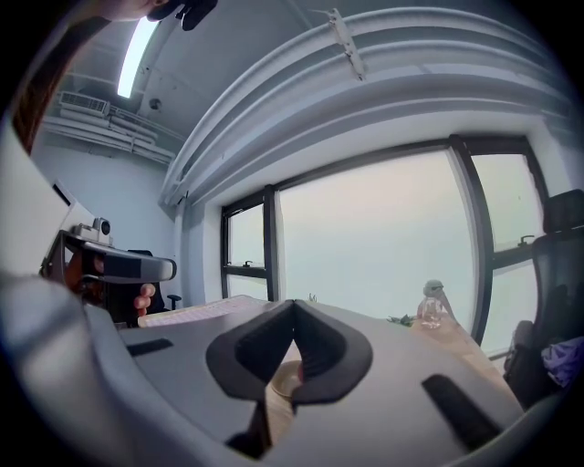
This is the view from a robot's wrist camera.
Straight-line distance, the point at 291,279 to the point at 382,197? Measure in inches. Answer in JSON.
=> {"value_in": 40.7}
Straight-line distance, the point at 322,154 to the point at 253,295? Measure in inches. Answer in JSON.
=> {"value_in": 60.9}
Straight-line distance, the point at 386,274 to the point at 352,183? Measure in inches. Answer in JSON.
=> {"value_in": 28.6}
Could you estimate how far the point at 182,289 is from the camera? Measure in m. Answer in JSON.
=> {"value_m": 1.678}
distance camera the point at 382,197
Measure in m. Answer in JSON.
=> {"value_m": 0.892}
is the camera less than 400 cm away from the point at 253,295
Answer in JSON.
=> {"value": true}
